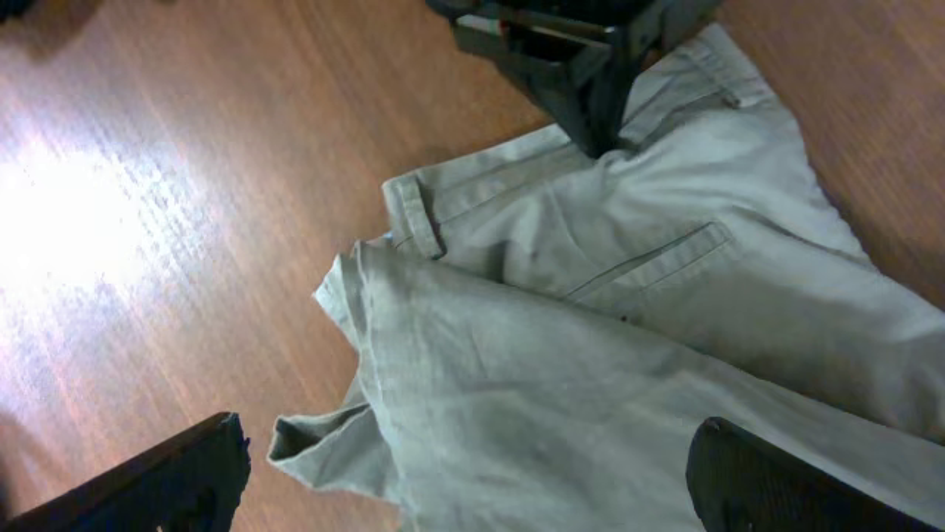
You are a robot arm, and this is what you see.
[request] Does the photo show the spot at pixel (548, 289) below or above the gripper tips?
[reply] above
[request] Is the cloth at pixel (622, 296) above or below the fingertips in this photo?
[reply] above
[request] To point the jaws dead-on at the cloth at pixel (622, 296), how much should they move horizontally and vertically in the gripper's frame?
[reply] right: 8.0 cm, down: 4.9 cm
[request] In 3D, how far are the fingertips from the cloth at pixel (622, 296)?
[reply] approx. 17.8 cm
